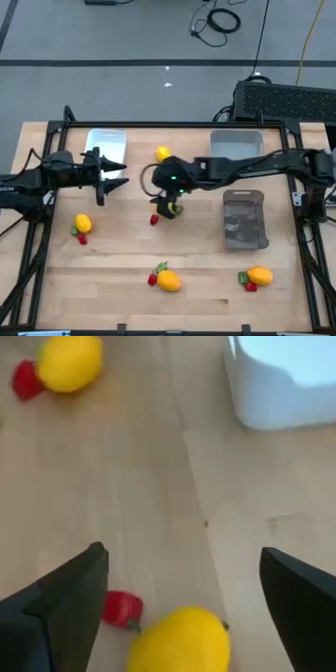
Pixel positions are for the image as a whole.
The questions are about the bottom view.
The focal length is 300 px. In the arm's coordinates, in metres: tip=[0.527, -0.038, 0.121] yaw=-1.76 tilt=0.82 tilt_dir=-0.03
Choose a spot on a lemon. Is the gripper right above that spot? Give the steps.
Lemon: pixel (181, 639)
Going straight down, the gripper lands at: (204, 602)
Error right in the picture ≈ -0.013 m
Error up in the picture ≈ -0.025 m
Picture right, in the arm's axes = (cos(yaw), sin(yaw)) = (cos(-1.76), sin(-1.76)) = (-0.188, -0.982)
Picture up, in the arm's axes = (-sin(yaw), cos(yaw)) = (0.982, -0.188)
Move = error right * picture right + error up * picture up = -0.013 * (-0.188, -0.982) + (-0.025) * (0.982, -0.188) = (-0.022, 0.017) m
New position = tip + move = (0.527, -0.038) + (-0.022, 0.017) = (0.505, -0.021) m
Distance to move = sqrt((-0.022)^2 + 0.017^2) = 0.028 m
Lined up (within 0.02 m)? 0.028 >= 0.02, so no
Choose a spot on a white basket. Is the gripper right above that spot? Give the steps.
White basket: pixel (308, 405)
Going straight down, the gripper lands at: (204, 602)
Error right in the picture ≈ 0.089 m
Error up in the picture ≈ 0.139 m
Picture right, in the arm's axes = (cos(yaw), sin(yaw)) = (cos(-1.76), sin(-1.76)) = (-0.188, -0.982)
Picture up, in the arm's axes = (-sin(yaw), cos(yaw)) = (0.982, -0.188)
Move = error right * picture right + error up * picture up = 0.089 * (-0.188, -0.982) + 0.139 * (0.982, -0.188) = (0.120, -0.114) m
New position = tip + move = (0.527, -0.038) + (0.120, -0.114) = (0.647, -0.152) m
Distance to move = sqrt(0.120^2 + (-0.114)^2) = 0.166 m
Lined up (within 0.02 m)? 0.166 >= 0.02, so no
